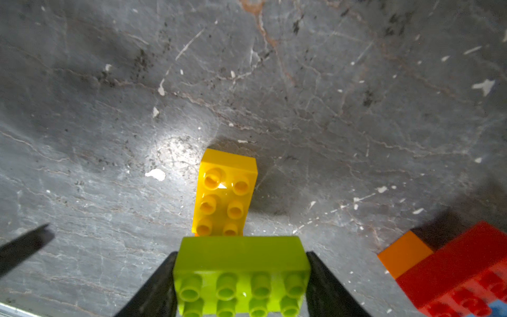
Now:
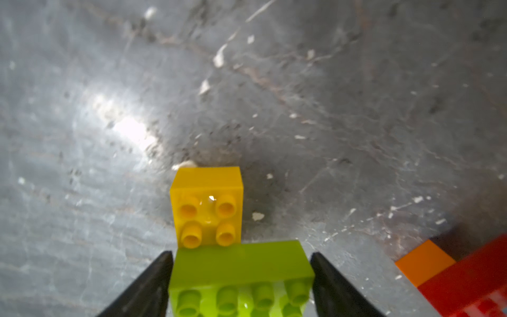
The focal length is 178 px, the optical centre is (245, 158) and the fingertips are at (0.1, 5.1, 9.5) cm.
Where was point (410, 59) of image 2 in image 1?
[325, 63]
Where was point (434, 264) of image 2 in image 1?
[413, 255]
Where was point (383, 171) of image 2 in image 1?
[332, 164]
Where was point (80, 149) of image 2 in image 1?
[80, 166]
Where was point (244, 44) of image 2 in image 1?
[178, 76]
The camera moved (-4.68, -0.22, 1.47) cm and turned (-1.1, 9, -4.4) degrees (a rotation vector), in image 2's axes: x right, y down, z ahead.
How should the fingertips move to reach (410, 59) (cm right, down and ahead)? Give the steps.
In image 1: (325, 63)
Lens distortion: small
Corrected for the turn = (325, 63) rotated by (1.1, -9, 4.4) degrees = (301, 69)
Parallax in x = 301 - 410 = -109 px
Pixels from centre = 301 - 245 = 56 px
Depth = (focal length × move right - pixels from centre × move ahead) / parallax = (178 × (-4.68) - 56 × 1.47) / (-109) = (-833.04 - 82.32) / (-109) = -915.36 / (-109) = 8.4 cm
Right of the camera ≈ 7.8 cm
Down from the camera ≈ -4.4 cm
Offset = (right, down, depth) - fingertips = (7.8, -4.4, 8.4) - (0.1, 5.1, 9.5) = (7.7, -9.5, -1.1) cm
Is that point where the fingertips would close? no
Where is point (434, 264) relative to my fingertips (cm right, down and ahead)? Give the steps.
In image 1: (413, 255)
Lens distortion: small
Corrected for the turn = (413, 255) rotated by (1.1, -9, 4.4) degrees = (359, 250)
Parallax in x = 359 - 434 = -75 px
Pixels from centre = 359 - 245 = 114 px
Depth = (focal length × move right - pixels from centre × move ahead) / parallax = (178 × (-4.68) - 114 × 1.47) / (-75) = (-833.04 - 167.58) / (-75) = -1000.62 / (-75) = 13.3 cm
Right of the camera ≈ 14.2 cm
Down from the camera ≈ 7.4 cm
Offset = (right, down, depth) - fingertips = (14.2, 7.4, 13.3) - (0.1, 5.1, 9.5) = (14.1, 2.3, 3.8) cm
Is that point where the fingertips would close? no
